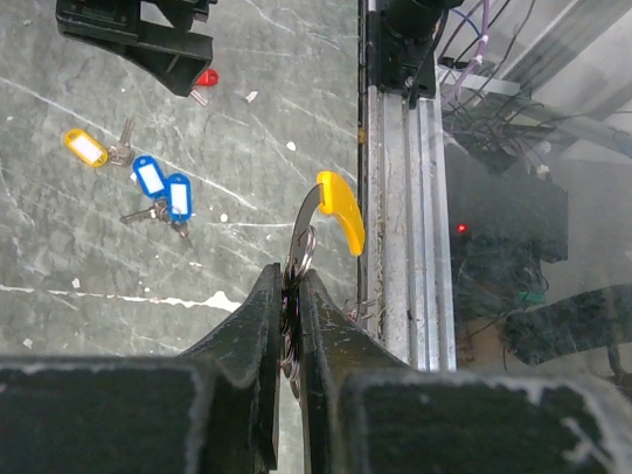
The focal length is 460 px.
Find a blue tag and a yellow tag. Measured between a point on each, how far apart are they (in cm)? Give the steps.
Blue tag: pixel (150, 175), depth ~ 43.7 cm
Yellow tag: pixel (80, 143), depth ~ 43.6 cm
Difference across the image ~ 7.4 cm
Depth difference = 43.7 - 43.6 = 0.1 cm
Distance = sqrt(difference across the image**2 + depth difference**2) = sqrt(7.4**2 + 0.1**2) = 7.4 cm
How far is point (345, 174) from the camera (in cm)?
48.2
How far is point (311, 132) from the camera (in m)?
0.491
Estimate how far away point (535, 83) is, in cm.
59.9
